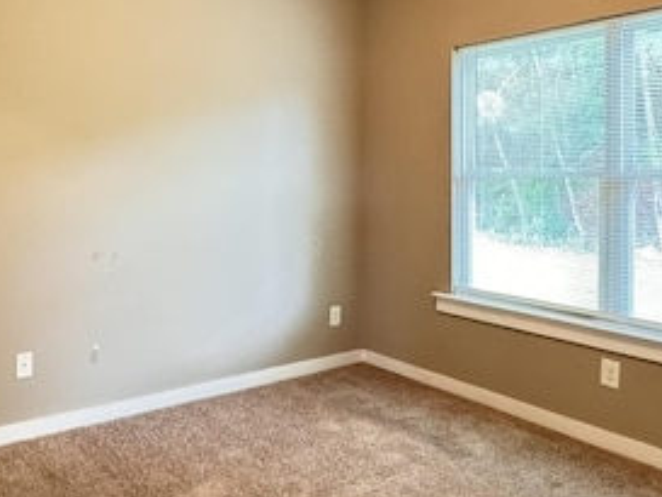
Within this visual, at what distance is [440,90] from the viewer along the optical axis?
3.71 metres

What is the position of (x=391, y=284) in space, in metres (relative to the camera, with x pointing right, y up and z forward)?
(0.35, -0.20, 4.11)

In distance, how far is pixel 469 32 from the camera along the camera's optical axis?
3513mm

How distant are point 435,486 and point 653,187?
1.59 meters

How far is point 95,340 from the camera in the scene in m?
3.11

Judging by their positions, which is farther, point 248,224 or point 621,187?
point 248,224

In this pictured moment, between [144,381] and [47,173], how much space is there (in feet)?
3.91

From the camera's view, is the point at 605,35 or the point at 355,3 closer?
the point at 605,35

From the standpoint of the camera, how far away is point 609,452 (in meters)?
3.13

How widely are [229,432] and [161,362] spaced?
0.55m

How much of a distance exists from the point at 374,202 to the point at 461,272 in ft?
2.42

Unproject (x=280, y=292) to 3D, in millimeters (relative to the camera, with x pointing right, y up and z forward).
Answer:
(-329, -239, 3865)

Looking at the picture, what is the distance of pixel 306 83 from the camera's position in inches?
151

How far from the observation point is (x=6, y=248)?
2769 mm

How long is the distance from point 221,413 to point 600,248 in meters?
2.02

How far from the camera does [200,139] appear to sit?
11.1 ft

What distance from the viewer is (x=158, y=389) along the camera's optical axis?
3384 millimetres

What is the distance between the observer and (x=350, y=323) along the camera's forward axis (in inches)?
169

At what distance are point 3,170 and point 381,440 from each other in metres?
2.14

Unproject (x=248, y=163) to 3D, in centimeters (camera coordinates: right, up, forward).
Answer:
(-49, 51, 362)
